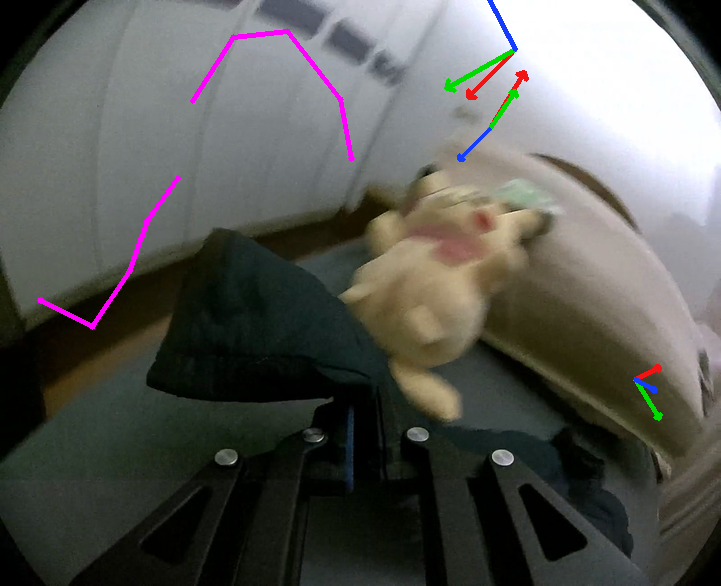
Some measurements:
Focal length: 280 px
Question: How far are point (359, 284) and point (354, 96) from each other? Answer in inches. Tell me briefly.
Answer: Approximately 50.4 inches.

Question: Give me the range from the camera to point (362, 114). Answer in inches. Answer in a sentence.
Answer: It's about 49.3 inches away.

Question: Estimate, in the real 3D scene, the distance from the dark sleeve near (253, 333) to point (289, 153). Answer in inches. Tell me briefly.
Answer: About 49.6 inches apart.

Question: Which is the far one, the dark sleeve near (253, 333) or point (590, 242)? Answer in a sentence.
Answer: I think point (590, 242).

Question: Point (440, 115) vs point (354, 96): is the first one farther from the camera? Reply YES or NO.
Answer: YES

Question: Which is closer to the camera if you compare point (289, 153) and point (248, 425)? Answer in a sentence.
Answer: Point (248, 425) is nearer.

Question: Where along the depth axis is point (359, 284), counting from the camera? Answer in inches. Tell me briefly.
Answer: Maybe 13.6 inches.

